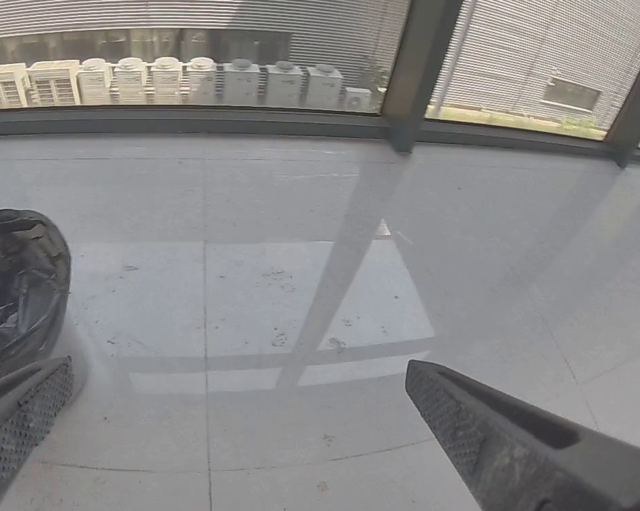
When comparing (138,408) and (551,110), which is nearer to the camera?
(138,408)

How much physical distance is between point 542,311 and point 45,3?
157.4cm

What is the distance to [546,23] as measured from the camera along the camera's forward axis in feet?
3.586

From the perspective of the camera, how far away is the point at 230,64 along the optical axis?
3.228ft

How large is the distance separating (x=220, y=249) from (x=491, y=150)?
108.0 cm

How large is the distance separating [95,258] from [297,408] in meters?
0.507

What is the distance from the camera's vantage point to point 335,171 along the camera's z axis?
99.0 cm

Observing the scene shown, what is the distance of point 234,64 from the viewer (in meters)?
0.988

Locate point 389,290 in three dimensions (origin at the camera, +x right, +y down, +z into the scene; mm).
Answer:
(147, 74, 763)

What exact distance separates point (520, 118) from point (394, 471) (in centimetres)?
146.9

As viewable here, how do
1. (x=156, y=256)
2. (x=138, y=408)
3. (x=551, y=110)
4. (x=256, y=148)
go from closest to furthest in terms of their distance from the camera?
(x=138, y=408)
(x=156, y=256)
(x=256, y=148)
(x=551, y=110)

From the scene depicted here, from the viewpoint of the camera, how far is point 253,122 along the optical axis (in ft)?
3.354

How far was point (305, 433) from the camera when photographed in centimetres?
55.4

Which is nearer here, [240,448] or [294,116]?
[240,448]

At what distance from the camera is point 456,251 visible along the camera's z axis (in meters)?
0.878

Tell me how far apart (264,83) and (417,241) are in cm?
69.4

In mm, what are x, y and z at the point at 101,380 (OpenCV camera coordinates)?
(-361, 229, 523)

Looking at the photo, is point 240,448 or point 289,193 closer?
point 240,448

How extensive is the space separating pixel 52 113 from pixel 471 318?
51.35 inches

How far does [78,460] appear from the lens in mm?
431

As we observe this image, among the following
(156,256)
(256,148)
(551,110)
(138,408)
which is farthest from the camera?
(551,110)

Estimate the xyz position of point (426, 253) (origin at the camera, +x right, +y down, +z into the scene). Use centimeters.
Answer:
(25.4, -0.1, 85.1)

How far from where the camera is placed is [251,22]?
89.2cm
